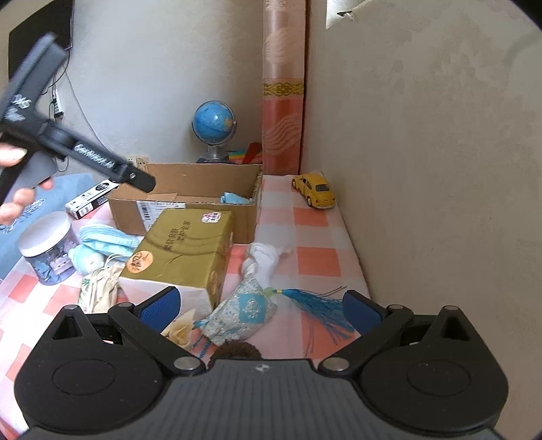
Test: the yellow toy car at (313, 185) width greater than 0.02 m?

Yes

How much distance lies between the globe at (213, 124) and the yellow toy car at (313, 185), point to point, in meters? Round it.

0.80 m

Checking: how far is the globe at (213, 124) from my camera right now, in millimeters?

1050 mm

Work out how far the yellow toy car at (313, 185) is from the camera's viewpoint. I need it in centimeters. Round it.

44 cm

